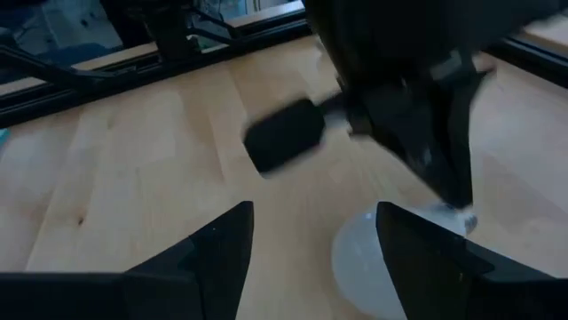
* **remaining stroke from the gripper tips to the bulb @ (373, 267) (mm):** 53
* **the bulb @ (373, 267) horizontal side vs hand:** right
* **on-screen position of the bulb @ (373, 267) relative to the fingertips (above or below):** below
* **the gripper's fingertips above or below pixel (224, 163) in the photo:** below
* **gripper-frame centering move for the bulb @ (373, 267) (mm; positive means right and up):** 45, -73
